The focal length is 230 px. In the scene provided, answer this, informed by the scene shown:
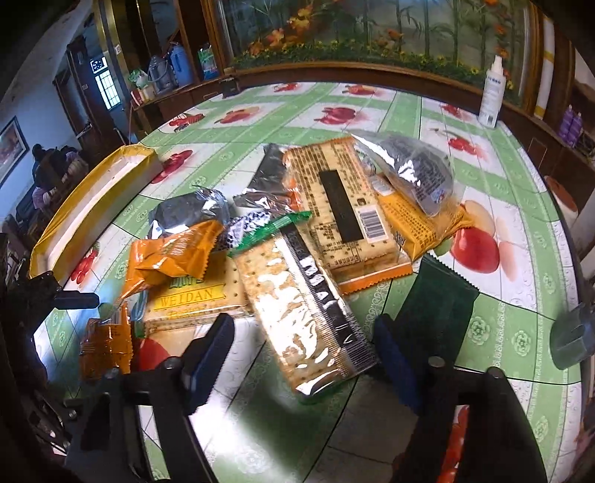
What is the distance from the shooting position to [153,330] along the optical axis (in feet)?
0.463

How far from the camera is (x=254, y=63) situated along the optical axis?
99.7 cm

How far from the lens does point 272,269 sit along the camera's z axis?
0.125 meters

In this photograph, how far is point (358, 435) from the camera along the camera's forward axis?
95 mm

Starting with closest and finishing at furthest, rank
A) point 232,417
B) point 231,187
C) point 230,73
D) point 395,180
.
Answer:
point 232,417
point 395,180
point 231,187
point 230,73

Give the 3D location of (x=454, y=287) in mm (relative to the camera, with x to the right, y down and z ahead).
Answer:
(108, 23, 137)

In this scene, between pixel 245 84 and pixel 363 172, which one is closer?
pixel 363 172

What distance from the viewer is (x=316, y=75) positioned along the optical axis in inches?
37.11

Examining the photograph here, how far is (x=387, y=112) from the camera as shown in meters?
0.327

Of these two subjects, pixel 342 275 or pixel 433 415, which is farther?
pixel 342 275

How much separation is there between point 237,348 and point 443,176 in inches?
7.31

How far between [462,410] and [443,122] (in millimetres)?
422

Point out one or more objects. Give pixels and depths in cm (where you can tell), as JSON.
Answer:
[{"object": "white spray bottle", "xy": [491, 97]}, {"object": "large cracker pack", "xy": [342, 208], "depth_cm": 15.1}, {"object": "orange crisp bag", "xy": [175, 253], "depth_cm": 12.1}, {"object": "dark green pouch", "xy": [435, 312], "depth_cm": 12.9}, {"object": "yellow Weidan cracker pack", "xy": [193, 301], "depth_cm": 13.5}]

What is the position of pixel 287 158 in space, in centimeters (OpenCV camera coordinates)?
(-1.3, -7.7, 17.1)

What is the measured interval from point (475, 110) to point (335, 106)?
0.979 m

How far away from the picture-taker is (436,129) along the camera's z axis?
0.281 meters

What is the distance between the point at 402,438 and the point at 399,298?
0.092 m

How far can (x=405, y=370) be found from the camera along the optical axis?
7.3cm
